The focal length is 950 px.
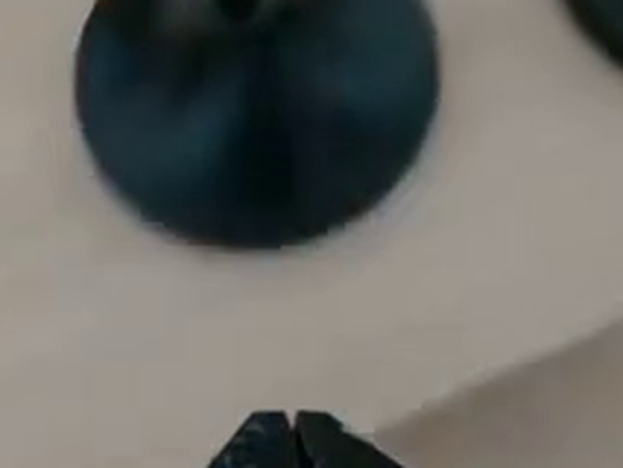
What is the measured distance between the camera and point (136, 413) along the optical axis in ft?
0.543

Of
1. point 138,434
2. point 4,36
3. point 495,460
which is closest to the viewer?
point 138,434

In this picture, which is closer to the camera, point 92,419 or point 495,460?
point 92,419

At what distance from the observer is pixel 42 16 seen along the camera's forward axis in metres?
0.193

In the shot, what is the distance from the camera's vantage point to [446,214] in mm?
176

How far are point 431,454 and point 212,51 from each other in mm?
175

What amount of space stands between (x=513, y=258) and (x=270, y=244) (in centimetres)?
4.3

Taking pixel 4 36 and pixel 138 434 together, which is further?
pixel 4 36

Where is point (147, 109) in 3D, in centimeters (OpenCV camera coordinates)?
(-3.1, -2.3, 17.8)

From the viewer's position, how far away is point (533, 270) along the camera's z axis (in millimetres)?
172

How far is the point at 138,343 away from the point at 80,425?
0.060 ft

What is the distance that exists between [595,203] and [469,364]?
0.122ft

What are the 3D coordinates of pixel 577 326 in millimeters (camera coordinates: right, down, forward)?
(45, 16, 169)

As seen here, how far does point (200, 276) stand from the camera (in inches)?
6.84

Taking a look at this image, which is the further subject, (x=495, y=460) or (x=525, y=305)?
(x=495, y=460)

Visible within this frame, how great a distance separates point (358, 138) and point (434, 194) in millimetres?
17

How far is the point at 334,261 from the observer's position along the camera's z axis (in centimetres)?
17.4

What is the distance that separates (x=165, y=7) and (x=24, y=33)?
33 mm

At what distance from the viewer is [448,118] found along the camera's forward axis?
0.182m

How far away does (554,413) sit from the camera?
0.308 meters

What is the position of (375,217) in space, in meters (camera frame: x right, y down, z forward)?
(0.011, -0.003, 0.176)

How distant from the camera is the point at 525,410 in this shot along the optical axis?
308 mm

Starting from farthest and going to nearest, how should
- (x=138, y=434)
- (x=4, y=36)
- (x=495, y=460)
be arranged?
(x=495, y=460), (x=4, y=36), (x=138, y=434)
